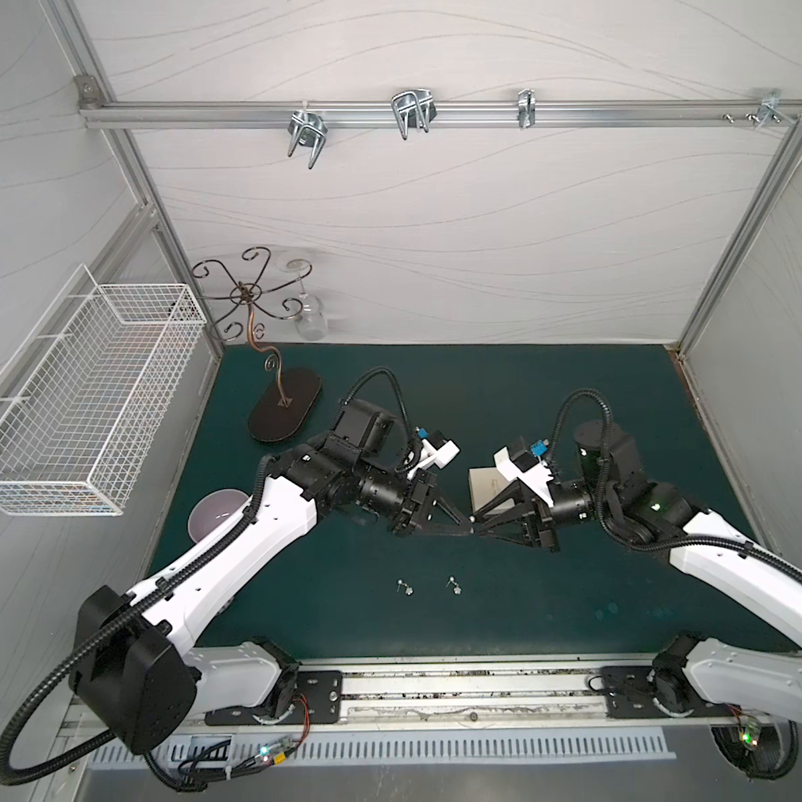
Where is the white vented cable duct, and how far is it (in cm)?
(181, 750), 70.9 cm
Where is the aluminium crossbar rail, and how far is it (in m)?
(91, 113), 0.783 m
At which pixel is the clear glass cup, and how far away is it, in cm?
(310, 318), 104.1 cm
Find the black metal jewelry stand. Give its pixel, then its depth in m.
(273, 421), 1.073 m
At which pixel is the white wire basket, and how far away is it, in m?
(65, 428), 0.692 m
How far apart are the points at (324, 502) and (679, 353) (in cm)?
107.1
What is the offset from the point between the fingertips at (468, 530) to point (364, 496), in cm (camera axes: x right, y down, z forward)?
-13.5, -5.1, -2.8
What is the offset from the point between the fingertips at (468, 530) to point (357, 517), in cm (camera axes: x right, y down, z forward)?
-14.2, -2.8, -4.0
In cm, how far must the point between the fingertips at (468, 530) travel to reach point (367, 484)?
15.1
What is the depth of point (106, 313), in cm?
79.0
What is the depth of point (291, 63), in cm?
78.8
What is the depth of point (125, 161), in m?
0.87
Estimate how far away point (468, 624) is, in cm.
83.3
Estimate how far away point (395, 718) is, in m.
0.74
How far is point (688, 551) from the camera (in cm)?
52.3
